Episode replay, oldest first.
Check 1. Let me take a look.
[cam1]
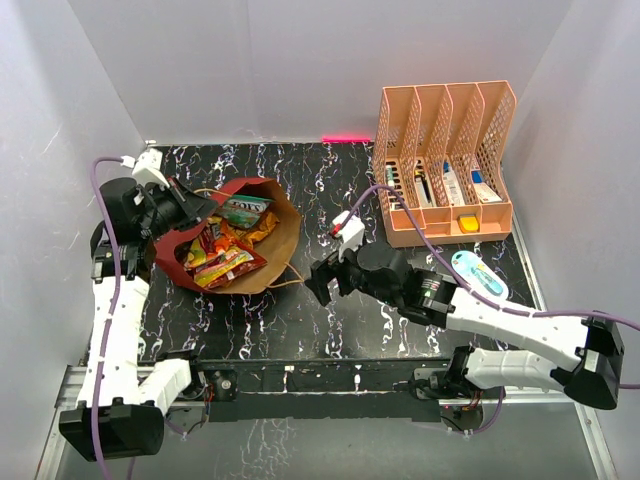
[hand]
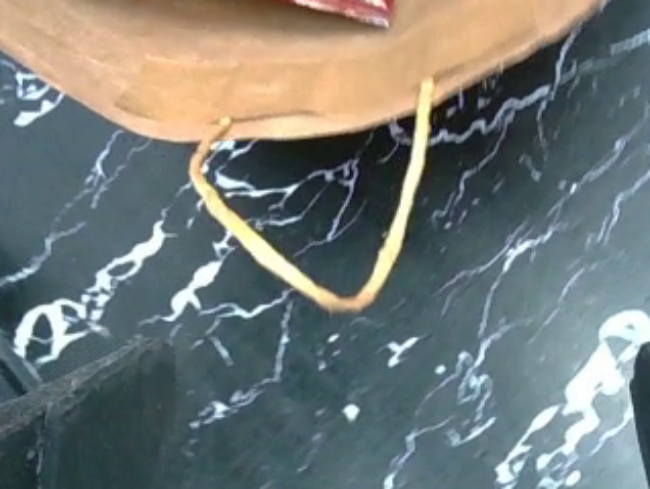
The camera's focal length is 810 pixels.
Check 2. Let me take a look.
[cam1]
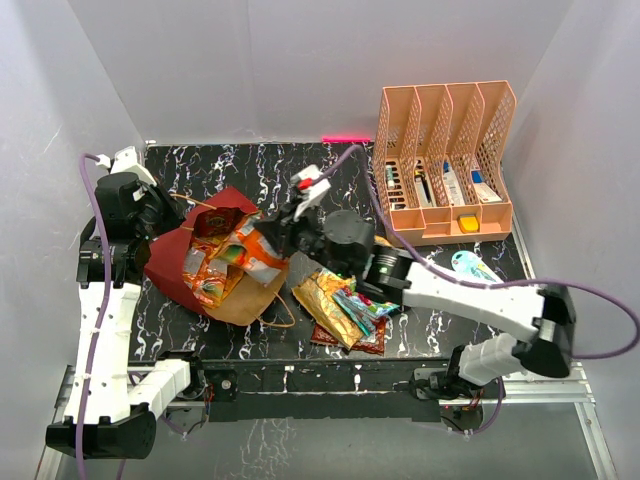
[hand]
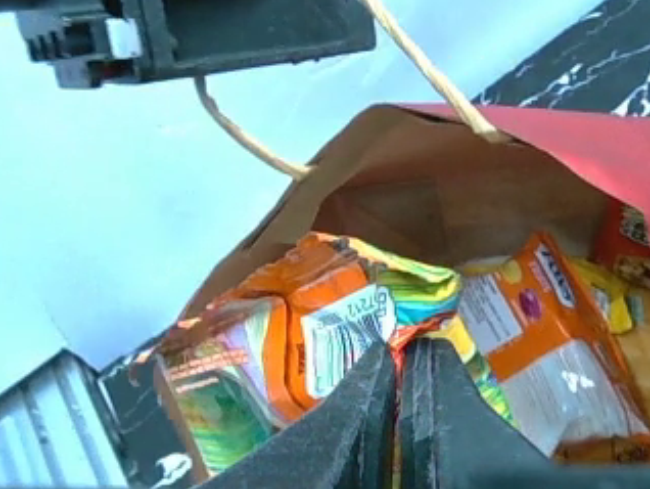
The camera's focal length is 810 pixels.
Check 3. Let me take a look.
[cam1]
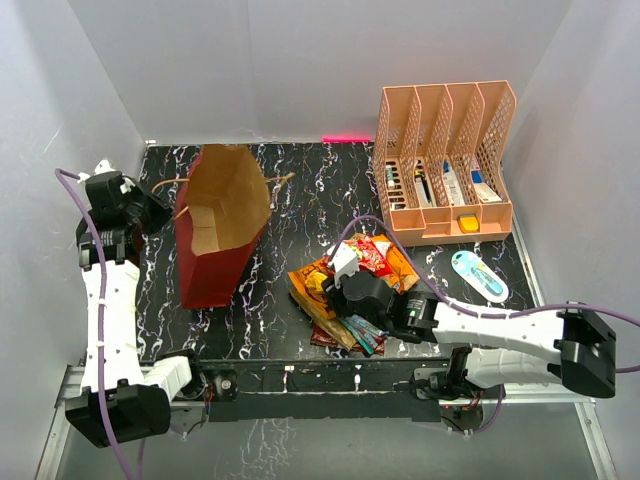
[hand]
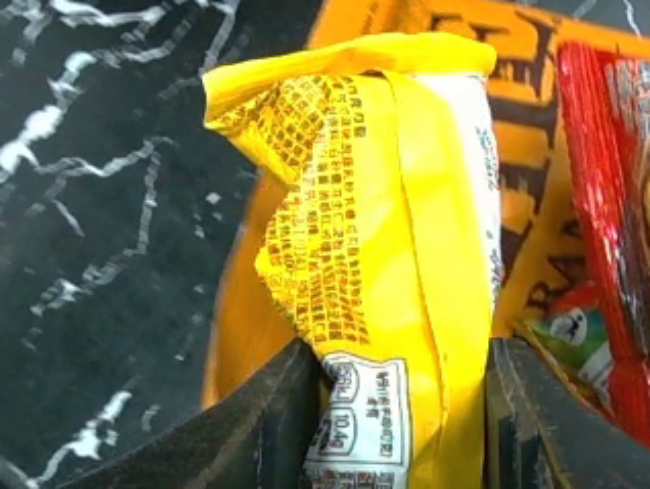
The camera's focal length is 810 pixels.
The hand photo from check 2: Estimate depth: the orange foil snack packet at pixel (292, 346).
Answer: 0.166 m
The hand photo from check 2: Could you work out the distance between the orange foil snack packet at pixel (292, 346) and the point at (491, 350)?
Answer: 0.285 m
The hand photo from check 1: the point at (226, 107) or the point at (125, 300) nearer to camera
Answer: the point at (226, 107)
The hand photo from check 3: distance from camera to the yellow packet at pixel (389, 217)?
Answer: 0.136 m
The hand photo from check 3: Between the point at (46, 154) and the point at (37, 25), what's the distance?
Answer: 0.051 m
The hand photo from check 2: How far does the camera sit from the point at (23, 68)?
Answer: 0.553 m
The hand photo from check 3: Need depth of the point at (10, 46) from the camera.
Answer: 0.325 m
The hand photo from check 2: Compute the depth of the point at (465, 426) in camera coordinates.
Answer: 0.096 m
